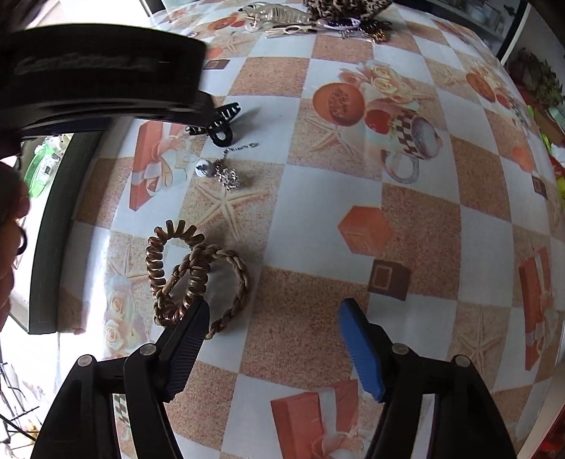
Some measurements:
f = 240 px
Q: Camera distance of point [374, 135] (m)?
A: 0.152 m
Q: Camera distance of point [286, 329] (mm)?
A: 122 mm
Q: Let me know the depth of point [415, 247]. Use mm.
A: 128 mm
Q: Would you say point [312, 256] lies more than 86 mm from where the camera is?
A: yes
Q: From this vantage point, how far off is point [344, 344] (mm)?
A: 117 mm
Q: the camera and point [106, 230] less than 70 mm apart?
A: no
